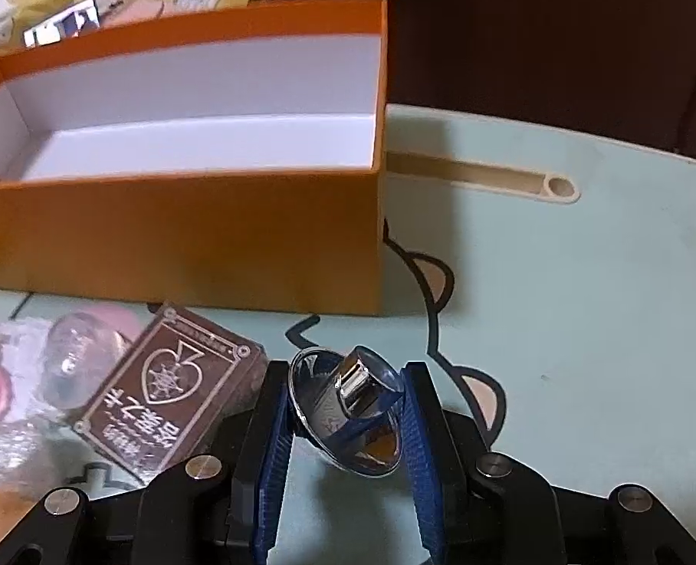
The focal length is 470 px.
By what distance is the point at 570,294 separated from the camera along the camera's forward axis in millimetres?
167

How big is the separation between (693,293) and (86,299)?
0.259 metres

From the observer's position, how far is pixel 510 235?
18.7 cm

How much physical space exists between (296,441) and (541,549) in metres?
0.095

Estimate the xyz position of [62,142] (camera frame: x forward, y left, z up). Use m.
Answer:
(0.244, 0.178, 0.085)

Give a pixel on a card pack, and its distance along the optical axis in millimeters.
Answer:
[173, 396], 128 millimeters

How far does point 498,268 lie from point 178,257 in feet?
0.388

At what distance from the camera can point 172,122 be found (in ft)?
0.801

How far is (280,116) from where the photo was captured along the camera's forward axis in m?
0.238

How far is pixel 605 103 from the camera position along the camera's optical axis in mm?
643

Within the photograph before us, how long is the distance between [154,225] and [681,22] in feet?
2.456

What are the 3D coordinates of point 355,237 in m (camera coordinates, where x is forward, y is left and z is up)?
(0.132, -0.002, 0.013)

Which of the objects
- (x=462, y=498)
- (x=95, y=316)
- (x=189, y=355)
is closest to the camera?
(x=462, y=498)

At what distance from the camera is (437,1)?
614 mm

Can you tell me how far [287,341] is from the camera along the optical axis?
0.163 meters

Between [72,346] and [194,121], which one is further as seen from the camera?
[194,121]

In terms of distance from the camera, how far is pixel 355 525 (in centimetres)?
12.3

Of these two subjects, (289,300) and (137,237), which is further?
(289,300)
